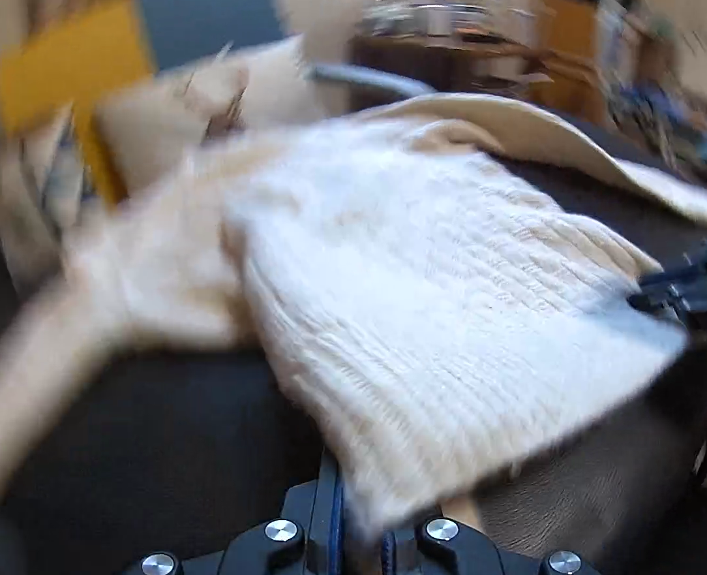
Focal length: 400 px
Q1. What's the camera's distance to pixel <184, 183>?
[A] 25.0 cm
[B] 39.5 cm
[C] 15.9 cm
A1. [B] 39.5 cm

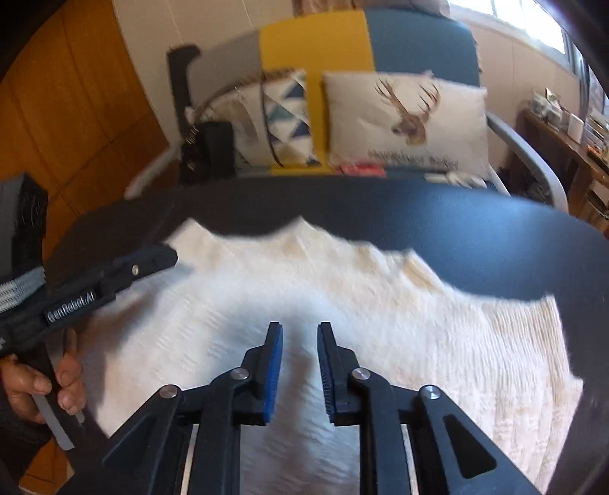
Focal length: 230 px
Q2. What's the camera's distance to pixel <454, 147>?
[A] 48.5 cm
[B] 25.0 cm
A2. [A] 48.5 cm

